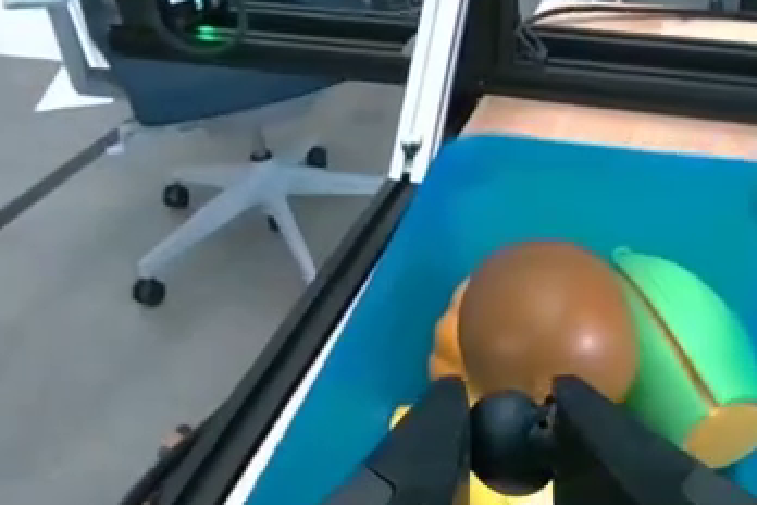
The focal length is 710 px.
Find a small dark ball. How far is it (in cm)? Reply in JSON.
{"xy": [510, 451], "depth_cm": 10.3}
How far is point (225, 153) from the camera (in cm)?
207.4
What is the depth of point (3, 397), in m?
1.381
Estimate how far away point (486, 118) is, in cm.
42.3
